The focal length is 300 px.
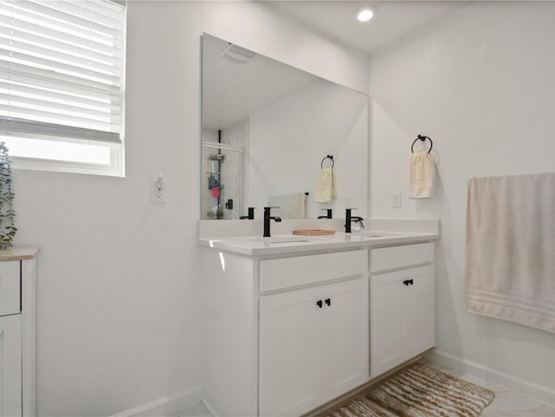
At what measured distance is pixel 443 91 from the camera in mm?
2188

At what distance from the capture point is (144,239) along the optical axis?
1.50m

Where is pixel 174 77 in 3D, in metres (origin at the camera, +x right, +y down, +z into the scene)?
(-0.57, -0.72, 1.62)

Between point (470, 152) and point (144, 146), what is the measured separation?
2.04 meters

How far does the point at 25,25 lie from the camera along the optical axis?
127cm

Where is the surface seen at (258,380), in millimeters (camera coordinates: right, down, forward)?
(-84, 744, 1295)

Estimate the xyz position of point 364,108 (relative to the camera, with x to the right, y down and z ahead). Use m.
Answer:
(0.75, -0.86, 2.62)

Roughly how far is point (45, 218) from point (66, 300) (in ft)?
1.23

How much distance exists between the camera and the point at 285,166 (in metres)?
2.11

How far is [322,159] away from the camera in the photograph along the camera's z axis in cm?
234

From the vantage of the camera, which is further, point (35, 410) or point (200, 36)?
point (200, 36)

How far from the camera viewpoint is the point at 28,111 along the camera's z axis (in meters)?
1.28

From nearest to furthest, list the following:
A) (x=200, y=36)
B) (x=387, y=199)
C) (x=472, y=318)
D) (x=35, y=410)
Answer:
(x=35, y=410) → (x=200, y=36) → (x=472, y=318) → (x=387, y=199)

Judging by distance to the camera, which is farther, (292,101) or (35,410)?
(292,101)

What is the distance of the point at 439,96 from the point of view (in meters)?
2.21

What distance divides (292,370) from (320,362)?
174 mm

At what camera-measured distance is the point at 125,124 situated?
1.47 m

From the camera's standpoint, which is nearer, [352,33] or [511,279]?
[511,279]

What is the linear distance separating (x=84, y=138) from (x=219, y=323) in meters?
1.13

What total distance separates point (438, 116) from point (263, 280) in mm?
1796

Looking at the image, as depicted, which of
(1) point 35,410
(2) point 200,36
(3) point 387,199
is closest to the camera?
(1) point 35,410

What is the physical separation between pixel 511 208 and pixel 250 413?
6.00 ft

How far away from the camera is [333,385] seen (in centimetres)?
154
